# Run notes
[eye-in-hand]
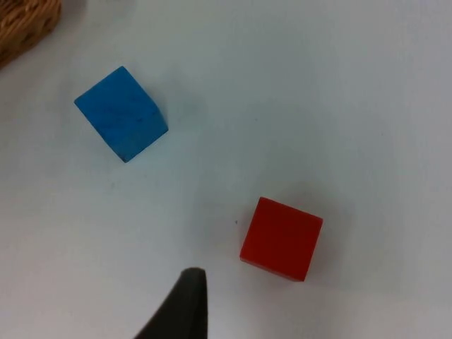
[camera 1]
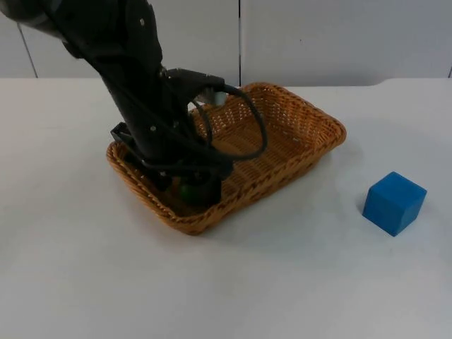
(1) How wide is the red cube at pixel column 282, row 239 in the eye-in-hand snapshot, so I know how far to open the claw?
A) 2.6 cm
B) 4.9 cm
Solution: B
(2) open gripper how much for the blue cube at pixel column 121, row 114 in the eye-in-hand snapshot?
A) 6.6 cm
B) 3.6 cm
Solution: A
